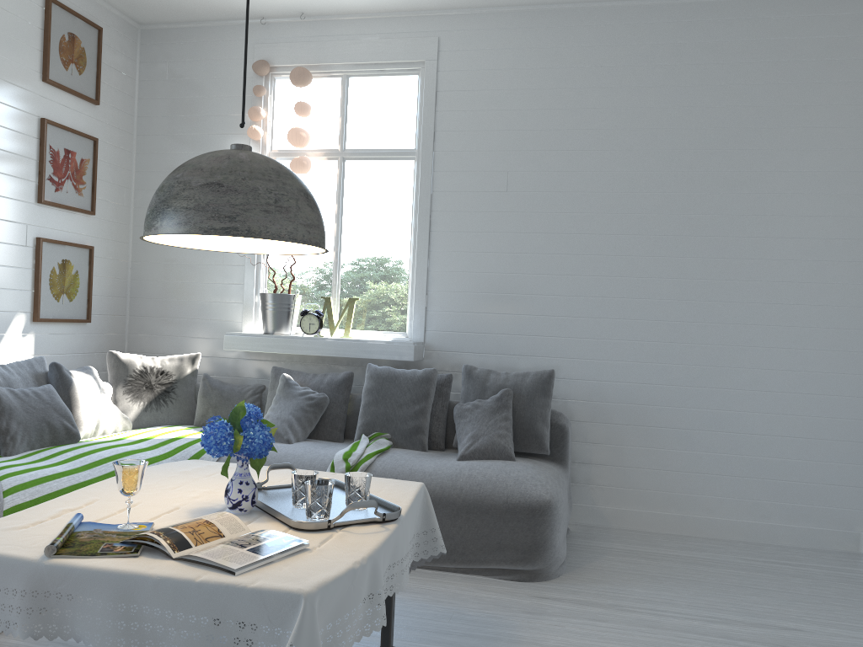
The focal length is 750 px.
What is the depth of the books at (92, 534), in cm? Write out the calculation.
Edges: (45, 547), (141, 547)
True span: about 26.8 cm
Span in the image = 141 - 45 = 96 px
Depth = focal length * true span / span in the image = 750 * 26.8 / 96 = 209.4 cm
